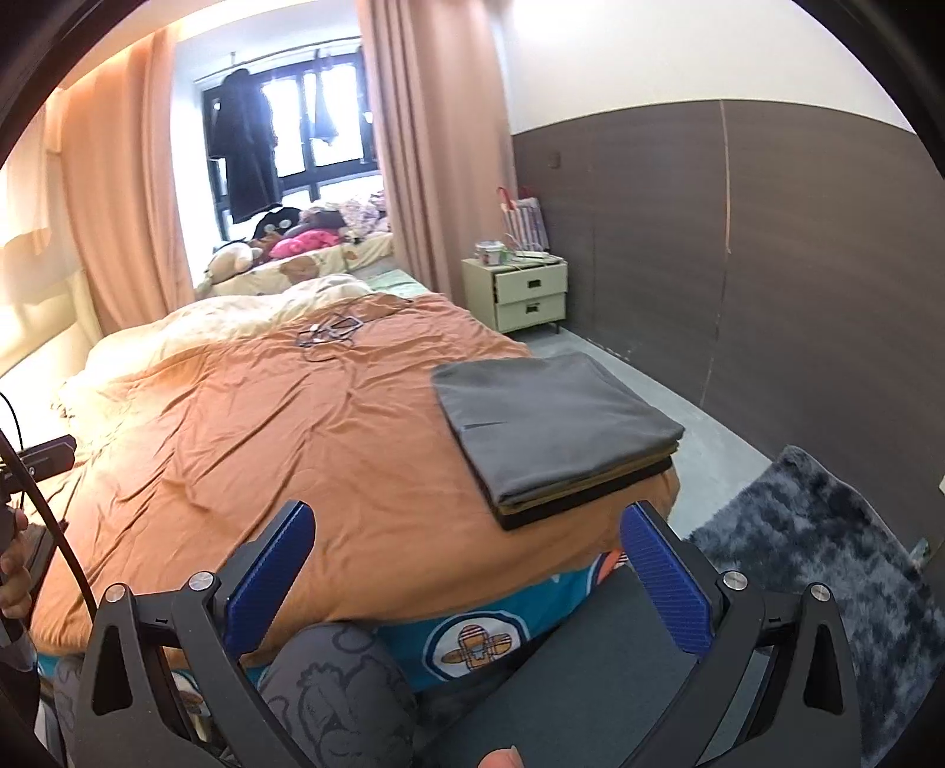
the cream nightstand tip-to-tip length = 54.6 cm
the cream nightstand vs the grey garment seen at (536, 425) closest = the grey garment
